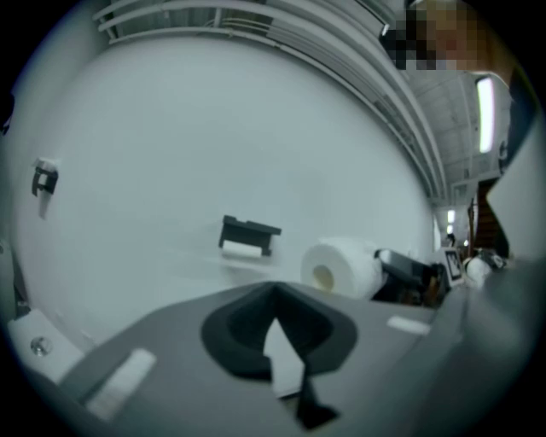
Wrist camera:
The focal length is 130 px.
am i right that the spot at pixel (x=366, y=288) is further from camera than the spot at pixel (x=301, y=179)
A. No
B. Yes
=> A
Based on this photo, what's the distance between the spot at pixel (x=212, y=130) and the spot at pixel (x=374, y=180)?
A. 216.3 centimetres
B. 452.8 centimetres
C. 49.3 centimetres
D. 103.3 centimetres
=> D
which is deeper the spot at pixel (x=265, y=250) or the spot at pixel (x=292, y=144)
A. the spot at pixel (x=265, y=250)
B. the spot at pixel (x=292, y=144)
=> B
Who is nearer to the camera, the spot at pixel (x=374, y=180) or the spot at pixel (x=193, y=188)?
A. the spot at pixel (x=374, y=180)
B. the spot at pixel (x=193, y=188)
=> B
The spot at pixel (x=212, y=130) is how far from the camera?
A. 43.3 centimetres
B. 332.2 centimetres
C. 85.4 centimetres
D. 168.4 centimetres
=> A
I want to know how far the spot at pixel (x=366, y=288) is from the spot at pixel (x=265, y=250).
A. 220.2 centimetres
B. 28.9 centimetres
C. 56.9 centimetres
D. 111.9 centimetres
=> B
